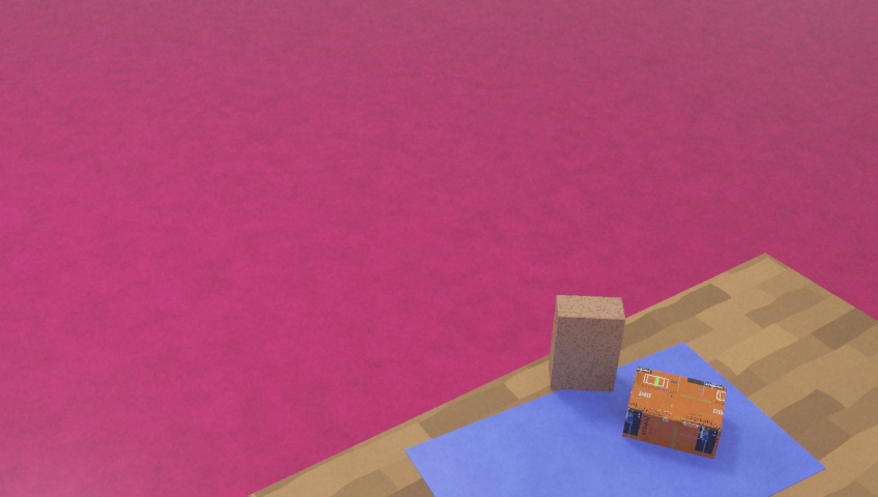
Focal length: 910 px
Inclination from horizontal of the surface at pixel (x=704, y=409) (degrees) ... 0
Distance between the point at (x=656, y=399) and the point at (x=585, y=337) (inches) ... 3.6
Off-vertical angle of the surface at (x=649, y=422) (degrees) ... 0
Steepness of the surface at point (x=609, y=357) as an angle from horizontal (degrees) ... 90
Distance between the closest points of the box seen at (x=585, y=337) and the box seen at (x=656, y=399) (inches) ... 0.8
